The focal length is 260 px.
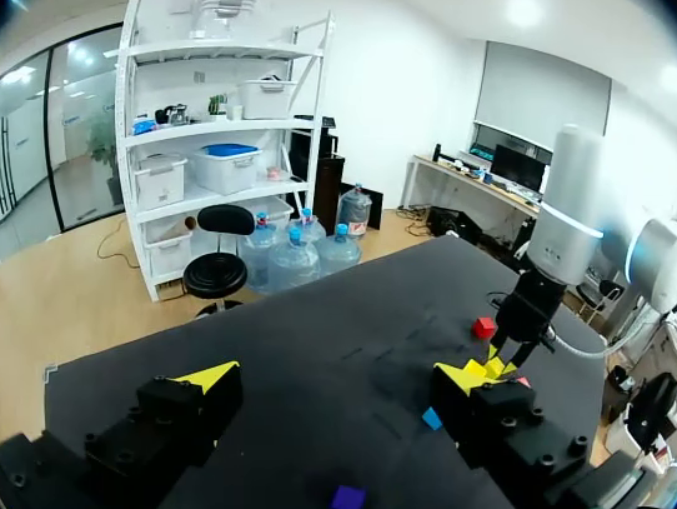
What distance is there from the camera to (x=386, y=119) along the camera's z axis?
7.202 ft

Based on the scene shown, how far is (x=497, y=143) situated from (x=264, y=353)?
3242mm

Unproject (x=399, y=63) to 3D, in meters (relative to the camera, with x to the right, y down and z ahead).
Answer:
(0.559, -1.776, 1.914)

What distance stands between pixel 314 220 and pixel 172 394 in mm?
1560

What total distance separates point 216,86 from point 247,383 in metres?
1.752

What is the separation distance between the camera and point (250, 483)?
200 mm

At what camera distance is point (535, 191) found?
2.063 meters

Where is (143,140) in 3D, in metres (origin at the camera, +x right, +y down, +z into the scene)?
(-0.912, -0.555, 0.900)

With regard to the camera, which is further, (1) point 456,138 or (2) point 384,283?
(1) point 456,138

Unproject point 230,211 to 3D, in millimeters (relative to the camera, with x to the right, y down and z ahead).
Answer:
(-504, -204, 1151)

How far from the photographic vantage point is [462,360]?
403mm

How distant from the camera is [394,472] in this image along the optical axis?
234 millimetres

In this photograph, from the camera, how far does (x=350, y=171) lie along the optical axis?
7.642 ft

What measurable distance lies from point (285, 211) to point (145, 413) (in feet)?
5.472

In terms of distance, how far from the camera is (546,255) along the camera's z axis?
0.248m

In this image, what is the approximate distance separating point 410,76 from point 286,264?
84.09 inches

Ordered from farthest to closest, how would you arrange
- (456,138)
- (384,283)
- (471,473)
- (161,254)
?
(456,138)
(161,254)
(384,283)
(471,473)

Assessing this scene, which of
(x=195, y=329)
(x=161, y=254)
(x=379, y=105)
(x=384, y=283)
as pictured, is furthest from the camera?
(x=379, y=105)

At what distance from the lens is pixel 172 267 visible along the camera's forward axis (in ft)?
4.406

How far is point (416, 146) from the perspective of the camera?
2.543 m

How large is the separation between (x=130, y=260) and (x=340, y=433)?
2122 mm

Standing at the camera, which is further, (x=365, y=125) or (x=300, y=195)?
(x=365, y=125)

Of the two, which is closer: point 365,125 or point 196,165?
point 196,165
